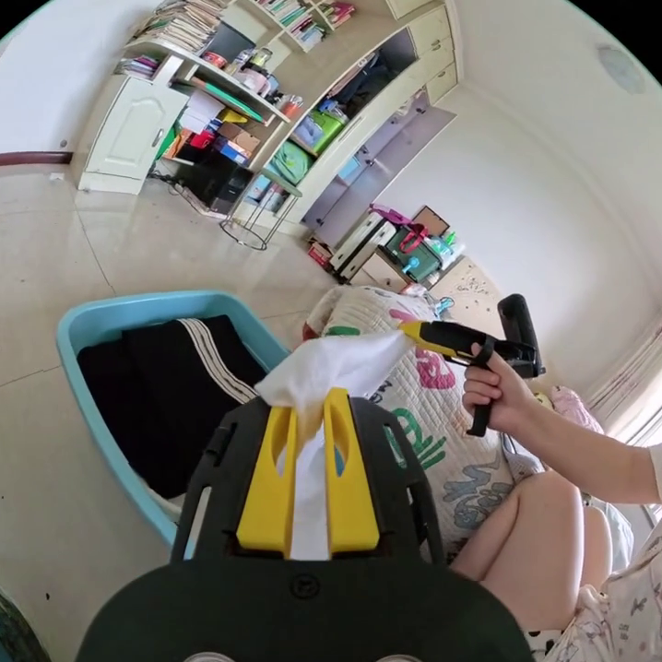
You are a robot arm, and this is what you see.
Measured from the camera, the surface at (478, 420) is 0.3 m away.
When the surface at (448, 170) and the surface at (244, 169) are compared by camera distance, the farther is the surface at (448, 170).
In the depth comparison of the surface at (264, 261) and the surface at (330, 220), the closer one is the surface at (264, 261).
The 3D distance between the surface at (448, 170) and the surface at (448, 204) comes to 0.5 m.
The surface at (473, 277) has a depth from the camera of 3.0 m.
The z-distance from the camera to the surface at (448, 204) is 3.0 m.
